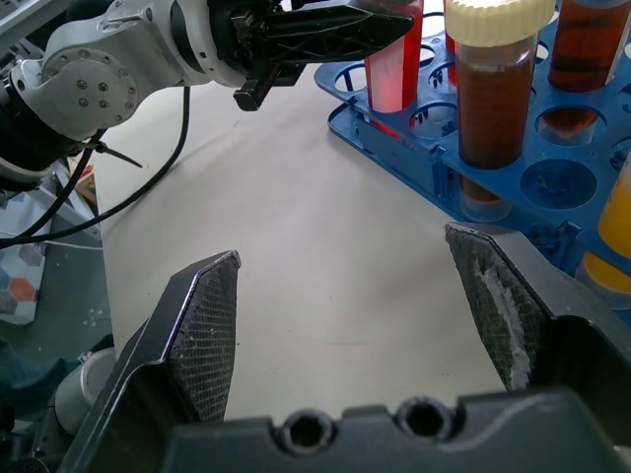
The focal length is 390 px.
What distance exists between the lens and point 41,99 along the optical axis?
0.23m

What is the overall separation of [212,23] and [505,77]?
144 mm

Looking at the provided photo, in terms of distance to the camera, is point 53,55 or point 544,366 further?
point 53,55

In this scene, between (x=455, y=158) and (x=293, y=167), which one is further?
(x=293, y=167)

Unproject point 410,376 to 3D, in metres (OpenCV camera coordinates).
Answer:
(0.048, 0.068, 0.185)

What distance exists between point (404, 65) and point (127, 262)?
228 mm

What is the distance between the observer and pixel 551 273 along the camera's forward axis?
0.220 ft

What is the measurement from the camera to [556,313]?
0.197 feet

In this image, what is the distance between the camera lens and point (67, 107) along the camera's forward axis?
0.23 m

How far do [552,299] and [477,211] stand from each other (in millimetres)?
154

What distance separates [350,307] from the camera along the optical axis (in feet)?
0.70

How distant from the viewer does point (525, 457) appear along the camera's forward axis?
4.3cm

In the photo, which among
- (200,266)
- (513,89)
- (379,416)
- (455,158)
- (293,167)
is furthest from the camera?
(293,167)

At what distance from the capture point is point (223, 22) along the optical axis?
0.19m

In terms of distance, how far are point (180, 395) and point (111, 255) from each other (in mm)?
260

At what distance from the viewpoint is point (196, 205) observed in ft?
0.97

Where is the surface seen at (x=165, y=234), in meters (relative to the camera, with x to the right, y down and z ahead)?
(-0.109, -0.002, 0.287)

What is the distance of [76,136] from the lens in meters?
0.25

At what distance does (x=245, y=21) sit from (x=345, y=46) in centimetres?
5.1

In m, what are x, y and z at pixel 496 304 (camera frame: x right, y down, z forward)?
(0.037, 0.014, 0.076)

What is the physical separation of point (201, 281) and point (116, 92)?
20.1 cm

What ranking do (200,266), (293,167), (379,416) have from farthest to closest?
(293,167)
(200,266)
(379,416)

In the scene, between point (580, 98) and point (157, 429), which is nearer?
point (157, 429)
